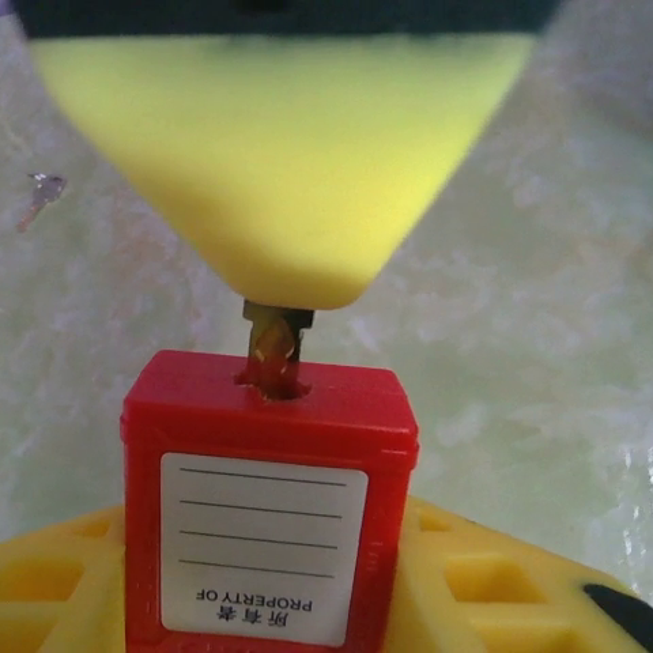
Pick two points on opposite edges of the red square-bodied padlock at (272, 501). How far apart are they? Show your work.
True size: about 3.7 cm
Edges: (127, 501), (404, 501)
Apparent size = 404 - 127 = 277 px
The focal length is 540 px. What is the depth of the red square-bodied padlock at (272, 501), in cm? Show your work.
Distance from the camera = focal length * true size / apparent size = 540 * 3.7 / 277 = 7.2 cm
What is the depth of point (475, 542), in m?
0.071
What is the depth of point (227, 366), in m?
0.079
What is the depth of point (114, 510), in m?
0.084
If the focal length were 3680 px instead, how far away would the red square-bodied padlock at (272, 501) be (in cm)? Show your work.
Distance from the camera = focal length * true size / apparent size = 3680 * 3.7 / 277 = 49.2 cm
